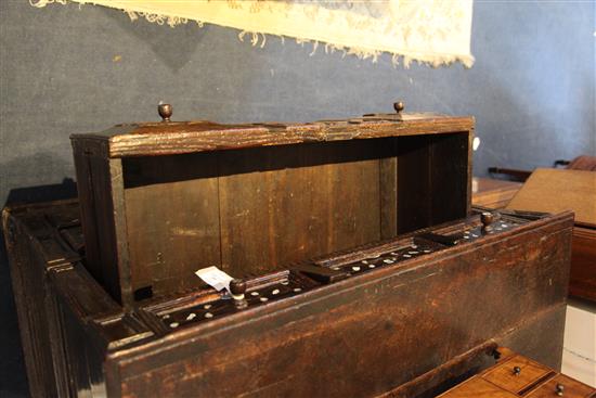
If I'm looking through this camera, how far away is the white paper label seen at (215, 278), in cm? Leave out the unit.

148.8

